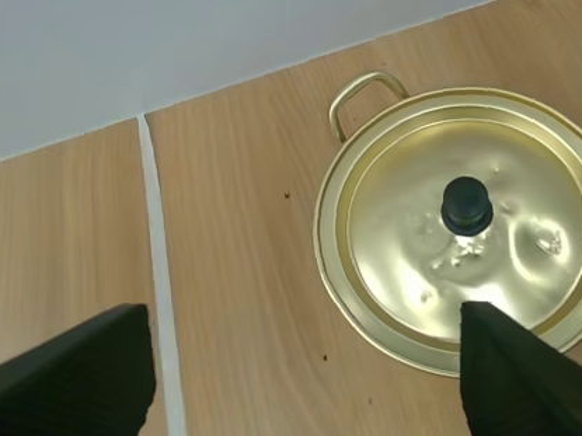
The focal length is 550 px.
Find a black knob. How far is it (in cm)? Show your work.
Position in the image: (467, 210)
Opposite edges: (442, 206), (491, 206)
Span in the image = 491 − 442 = 49 px
True span ≈ 2.5 cm
Distance from the camera = focal length × true span / span in the image = 550 × 2.5 / 49 = 28.1 cm
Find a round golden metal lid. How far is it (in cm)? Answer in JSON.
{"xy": [547, 260], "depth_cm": 28.4}
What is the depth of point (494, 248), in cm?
28.9
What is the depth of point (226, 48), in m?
0.424
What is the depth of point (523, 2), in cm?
44.7
